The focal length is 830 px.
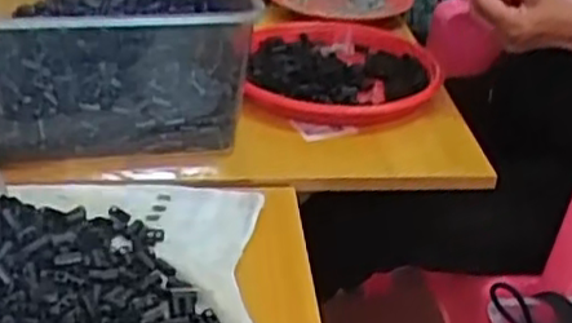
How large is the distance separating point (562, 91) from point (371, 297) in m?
0.36

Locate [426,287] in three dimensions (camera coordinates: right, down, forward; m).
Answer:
(0.179, 0.160, 1.040)

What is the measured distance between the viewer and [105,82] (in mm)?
740

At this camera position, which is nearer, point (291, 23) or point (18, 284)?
point (18, 284)

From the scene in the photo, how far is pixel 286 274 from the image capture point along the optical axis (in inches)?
30.25

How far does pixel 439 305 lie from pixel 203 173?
41.3 cm

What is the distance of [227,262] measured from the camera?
64.2cm

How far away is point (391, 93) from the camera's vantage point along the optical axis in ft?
3.06

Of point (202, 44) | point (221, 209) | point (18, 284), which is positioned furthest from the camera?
point (202, 44)

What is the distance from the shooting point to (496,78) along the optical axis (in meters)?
1.14

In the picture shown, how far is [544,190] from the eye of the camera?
1043mm

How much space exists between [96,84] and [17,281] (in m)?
0.26

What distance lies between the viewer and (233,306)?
0.58 metres

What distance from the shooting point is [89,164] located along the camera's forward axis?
0.75 m

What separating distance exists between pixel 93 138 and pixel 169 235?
147 millimetres

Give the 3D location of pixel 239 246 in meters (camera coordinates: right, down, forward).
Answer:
(-0.037, 0.067, 0.659)

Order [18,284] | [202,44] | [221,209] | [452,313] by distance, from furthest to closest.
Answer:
[452,313], [202,44], [221,209], [18,284]

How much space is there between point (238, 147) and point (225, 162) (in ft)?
0.06

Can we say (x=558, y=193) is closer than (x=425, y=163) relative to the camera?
No

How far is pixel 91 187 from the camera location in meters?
0.71

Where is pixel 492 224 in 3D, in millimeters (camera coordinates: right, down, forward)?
(263, 80, 1038)

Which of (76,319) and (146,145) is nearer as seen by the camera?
(76,319)

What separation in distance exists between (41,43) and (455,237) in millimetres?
536
